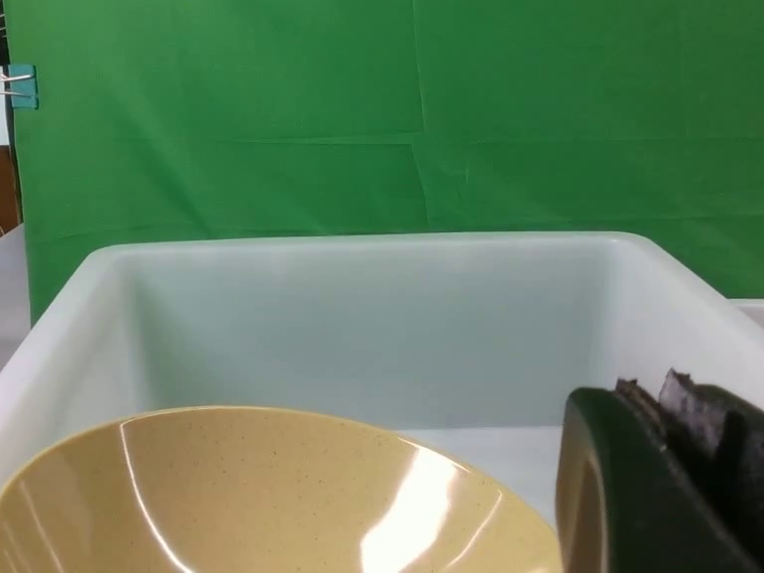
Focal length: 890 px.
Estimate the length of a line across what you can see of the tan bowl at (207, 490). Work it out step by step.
True span ≈ 21.3 cm
Edge pixels: (3, 490), (508, 490)
Apparent span = 508 - 3 = 505 px
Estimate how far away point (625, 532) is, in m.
0.084
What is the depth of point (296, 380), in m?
0.680
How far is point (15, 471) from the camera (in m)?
0.408
